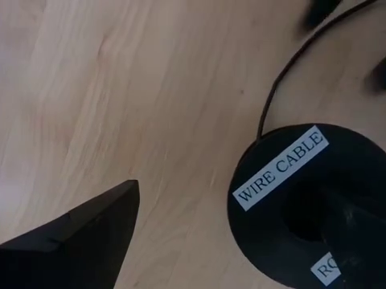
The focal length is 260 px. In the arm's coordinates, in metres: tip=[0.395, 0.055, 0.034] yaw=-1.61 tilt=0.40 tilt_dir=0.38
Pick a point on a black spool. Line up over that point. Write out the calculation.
Black spool: pixel (319, 205)
Going straight down, the gripper lands at: (229, 183)
Error right in the picture ≈ 0.036 m
Error up in the picture ≈ -0.004 m
Picture right, in the arm's axes = (cos(yaw), sin(yaw)) = (cos(-1.61), sin(-1.61)) = (-0.039, -0.999)
Picture up, in the arm's axes = (-sin(yaw), cos(yaw)) = (0.999, -0.039)
Move = error right × picture right + error up × picture up = 0.036 × (-0.039, -0.999) + (-0.004) × (0.999, -0.039) = (-0.005, -0.036) m
New position = tip + move = (0.395, 0.055) + (-0.005, -0.036) = (0.390, 0.019) m
Distance to move = √((-0.005)² + (-0.036)²) = 0.036 m
Lined up before moving (within 0.02 m)? 0.036 ≥ 0.02, so no
